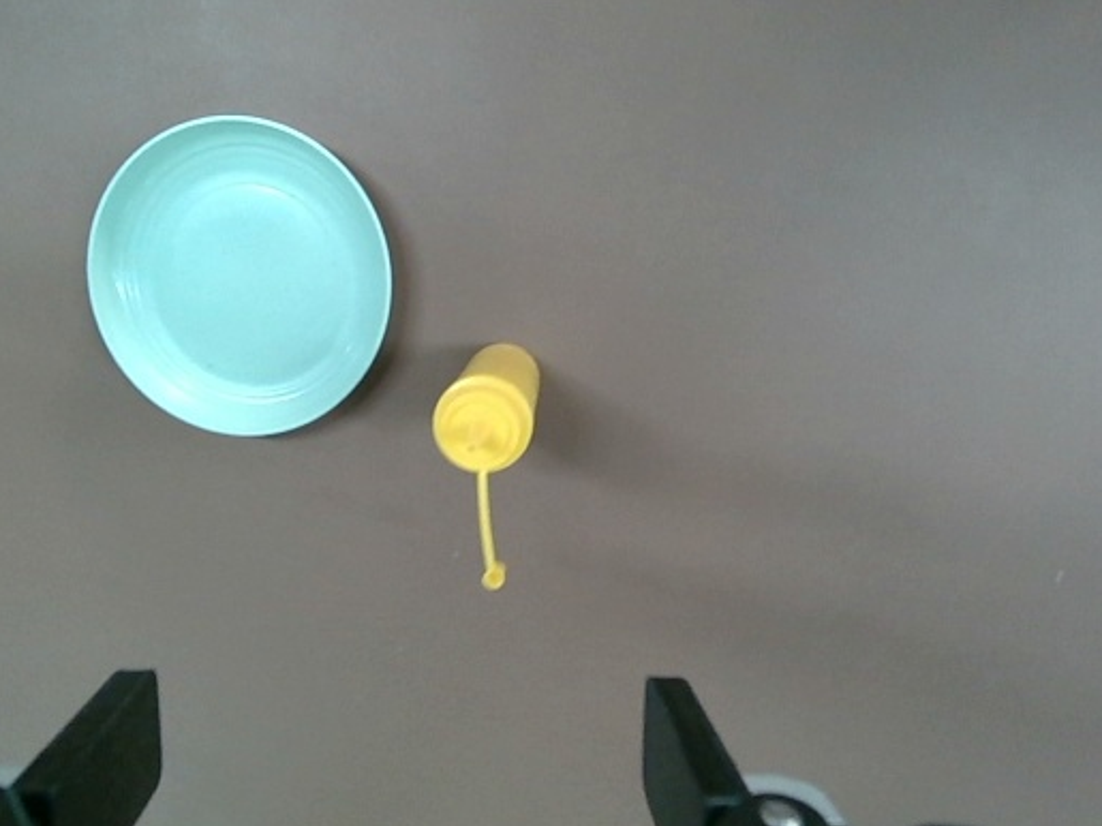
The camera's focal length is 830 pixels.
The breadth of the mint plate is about 19.9 cm.
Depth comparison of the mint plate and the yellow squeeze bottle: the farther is the mint plate.
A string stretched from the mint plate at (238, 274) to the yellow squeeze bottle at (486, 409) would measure 23.0 cm.
